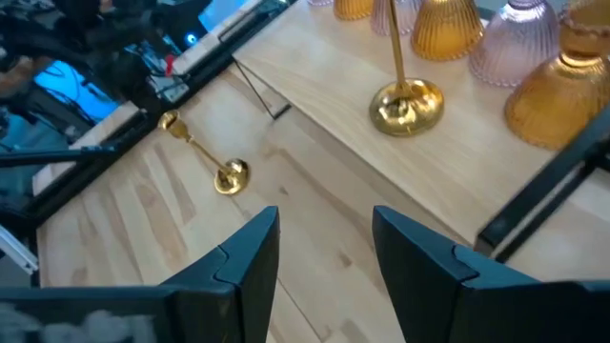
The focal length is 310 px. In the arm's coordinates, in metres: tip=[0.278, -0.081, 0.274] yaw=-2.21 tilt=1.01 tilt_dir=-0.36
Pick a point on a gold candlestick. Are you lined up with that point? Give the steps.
Gold candlestick: pixel (232, 179)
Going straight down, the gripper lands at: (420, 324)
Offset right in the picture ~ -0.251 m
Offset up in the picture ~ 0.226 m
Picture right, in the arm's axes = (cos(yaw), sin(yaw)) = (cos(-2.21), sin(-2.21)) = (-0.597, -0.803)
Picture up, in the arm's axes = (-sin(yaw), cos(yaw)) = (0.803, -0.597)
Move = offset right * picture right + offset up * picture up = -0.251 * (-0.597, -0.803) + 0.226 * (0.803, -0.597) = (0.331, 0.067) m
Goal = tip + move = (0.278, -0.081) + (0.331, 0.067) = (0.609, -0.014) m
Distance to move = sqrt(0.331**2 + 0.067**2) = 0.338 m
Lined up (within 0.02 m)? 0.338 >= 0.02, so no
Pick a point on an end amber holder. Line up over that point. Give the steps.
End amber holder: pixel (559, 98)
Going straight down, the gripper lands at: (420, 324)
Offset right in the picture ~ 0.134 m
Offset up in the picture ~ 0.112 m
Picture right, in the arm's axes = (cos(yaw), sin(yaw)) = (cos(-2.21), sin(-2.21)) = (-0.597, -0.803)
Picture up, in the arm's axes = (-sin(yaw), cos(yaw)) = (0.803, -0.597)
Move = offset right * picture right + offset up * picture up = 0.134 * (-0.597, -0.803) + 0.112 * (0.803, -0.597) = (0.010, -0.174) m
Goal = tip + move = (0.278, -0.081) + (0.010, -0.174) = (0.288, -0.255) m
Distance to move = sqrt(0.010**2 + (-0.174)**2) = 0.174 m
Already lined up (within 0.02 m)? 0.174 >= 0.02, so no
